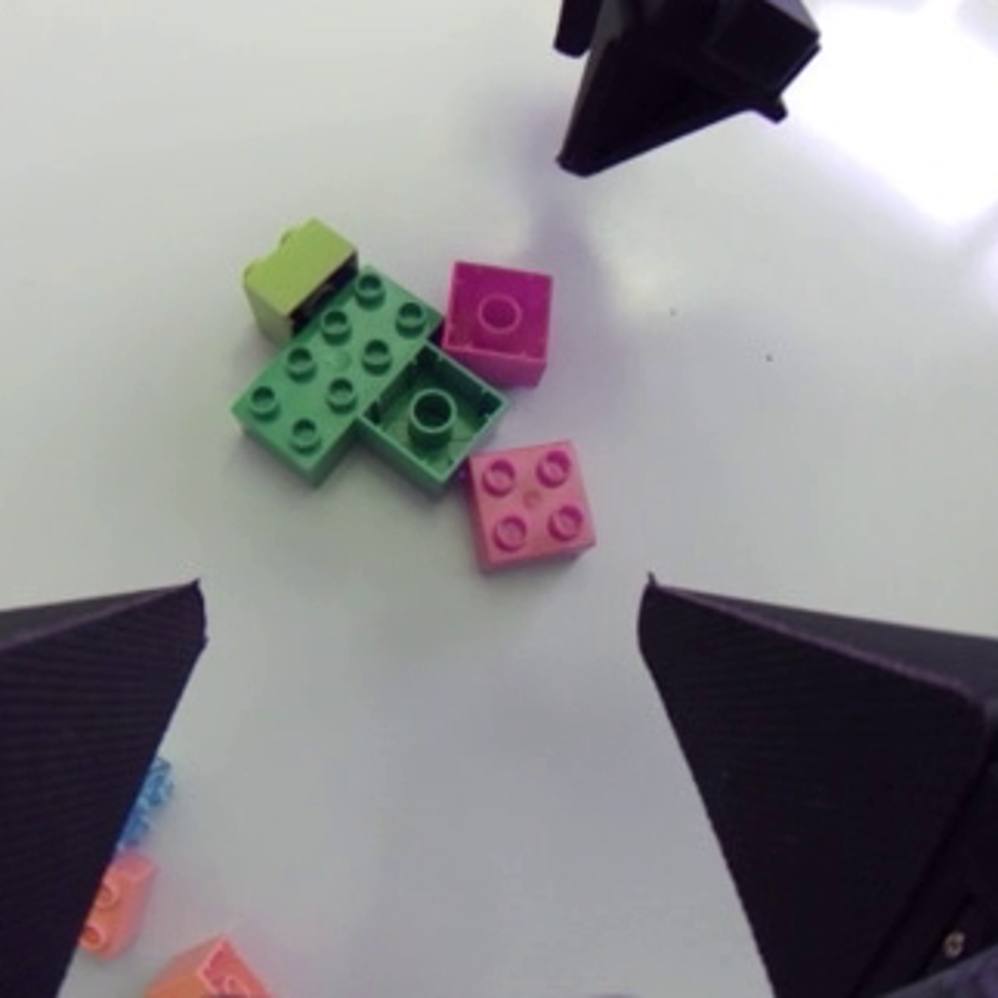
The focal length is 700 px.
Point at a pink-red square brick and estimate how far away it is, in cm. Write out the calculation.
Pixel: (526, 483)
Edge pixels: (472, 514), (585, 494)
Span in the image = √((585 - 472)² + (514 - 494)²) = 115 px
True span ≈ 3.3 cm
Distance from the camera = focal length · true span / span in the image = 700 · 3.3 / 115 = 20.1 cm
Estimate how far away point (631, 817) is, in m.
0.178
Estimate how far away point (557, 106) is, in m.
0.270
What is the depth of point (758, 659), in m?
0.078
